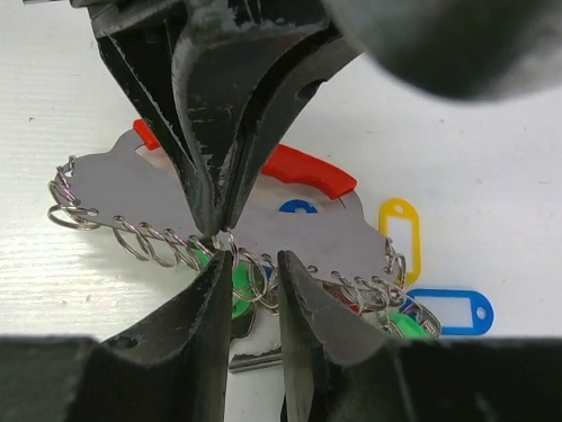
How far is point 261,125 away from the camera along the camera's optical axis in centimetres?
11.7

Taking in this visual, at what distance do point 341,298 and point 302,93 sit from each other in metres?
0.097

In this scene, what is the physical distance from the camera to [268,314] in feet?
0.675

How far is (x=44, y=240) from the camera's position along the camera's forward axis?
19.8 cm

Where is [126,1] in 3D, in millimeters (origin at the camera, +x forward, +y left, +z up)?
(88, 32, 43)

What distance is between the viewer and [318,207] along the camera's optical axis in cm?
22.0

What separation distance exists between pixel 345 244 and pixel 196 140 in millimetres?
93

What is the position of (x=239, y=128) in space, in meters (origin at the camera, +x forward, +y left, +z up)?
(0.118, 0.011, 0.022)

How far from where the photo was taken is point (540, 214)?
0.260 meters

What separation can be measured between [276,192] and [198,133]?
0.407 feet

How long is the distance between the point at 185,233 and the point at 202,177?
0.141ft

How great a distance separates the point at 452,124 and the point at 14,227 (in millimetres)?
249

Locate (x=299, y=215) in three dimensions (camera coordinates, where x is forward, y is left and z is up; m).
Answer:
(0.190, -0.008, -0.002)

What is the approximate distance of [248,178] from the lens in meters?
0.139

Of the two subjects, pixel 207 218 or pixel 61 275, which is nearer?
pixel 207 218

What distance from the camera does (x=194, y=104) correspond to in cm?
9.2

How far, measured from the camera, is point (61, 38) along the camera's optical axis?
242mm

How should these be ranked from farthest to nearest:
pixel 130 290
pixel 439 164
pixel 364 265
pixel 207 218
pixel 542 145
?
1. pixel 542 145
2. pixel 439 164
3. pixel 130 290
4. pixel 364 265
5. pixel 207 218

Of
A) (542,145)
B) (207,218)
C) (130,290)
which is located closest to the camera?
(207,218)

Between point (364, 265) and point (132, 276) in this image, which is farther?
point (132, 276)

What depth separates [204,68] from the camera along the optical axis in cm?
7.4

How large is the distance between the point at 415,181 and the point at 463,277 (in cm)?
5.8

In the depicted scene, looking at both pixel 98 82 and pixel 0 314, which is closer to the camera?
pixel 0 314
